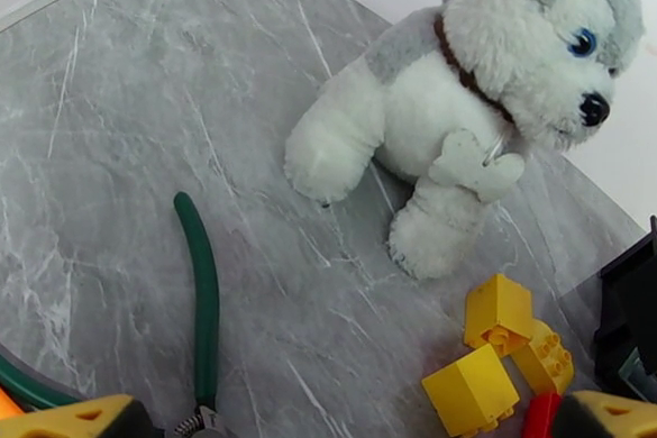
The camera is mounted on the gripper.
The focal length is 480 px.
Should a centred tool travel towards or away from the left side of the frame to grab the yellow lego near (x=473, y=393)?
away from
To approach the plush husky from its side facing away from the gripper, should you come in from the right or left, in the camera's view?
right
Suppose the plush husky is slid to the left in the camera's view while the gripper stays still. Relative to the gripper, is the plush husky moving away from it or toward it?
toward it
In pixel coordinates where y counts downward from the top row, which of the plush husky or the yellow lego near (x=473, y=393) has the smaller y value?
the plush husky
